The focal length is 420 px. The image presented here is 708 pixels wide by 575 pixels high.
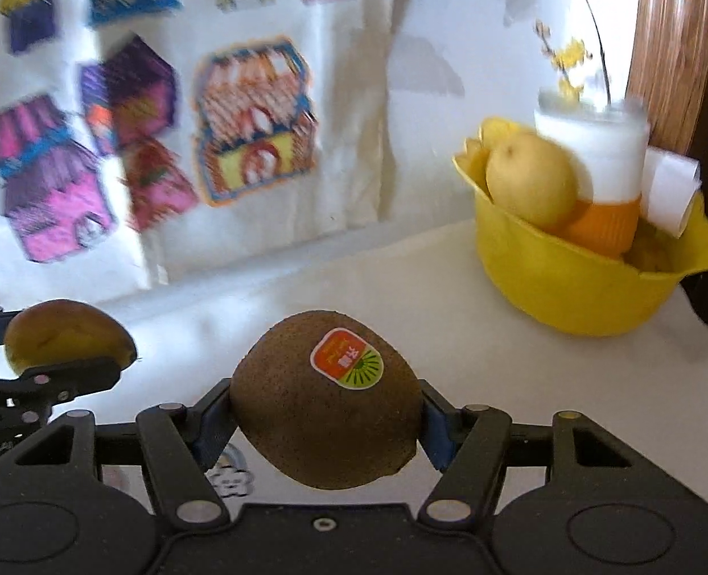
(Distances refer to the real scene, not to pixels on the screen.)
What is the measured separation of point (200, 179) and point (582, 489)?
0.859ft

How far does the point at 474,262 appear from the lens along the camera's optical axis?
1.152 ft

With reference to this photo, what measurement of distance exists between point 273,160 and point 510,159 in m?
0.152

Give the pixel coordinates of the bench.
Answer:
[518,406]

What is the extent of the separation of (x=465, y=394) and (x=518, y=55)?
28.0 cm

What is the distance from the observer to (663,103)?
0.270m

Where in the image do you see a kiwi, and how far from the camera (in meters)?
(325,400), 0.107 meters

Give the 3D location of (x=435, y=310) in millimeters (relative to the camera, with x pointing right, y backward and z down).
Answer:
(60, -312, 17)

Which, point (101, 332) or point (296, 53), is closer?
point (101, 332)

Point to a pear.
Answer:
(530,179)

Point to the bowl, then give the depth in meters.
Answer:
[582,288], 0.235 meters

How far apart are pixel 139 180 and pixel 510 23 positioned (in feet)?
1.012

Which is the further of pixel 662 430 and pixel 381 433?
pixel 662 430

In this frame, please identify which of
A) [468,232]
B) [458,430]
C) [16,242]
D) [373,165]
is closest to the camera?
[458,430]

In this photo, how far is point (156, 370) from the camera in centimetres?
26.5

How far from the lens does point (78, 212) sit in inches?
8.93

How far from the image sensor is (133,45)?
0.610 feet

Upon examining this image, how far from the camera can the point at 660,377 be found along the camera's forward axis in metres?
0.254

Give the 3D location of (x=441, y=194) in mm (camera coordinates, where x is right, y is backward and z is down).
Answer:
(79, -368, -82)

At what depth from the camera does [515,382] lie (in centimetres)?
26.1

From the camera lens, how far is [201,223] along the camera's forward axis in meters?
0.273
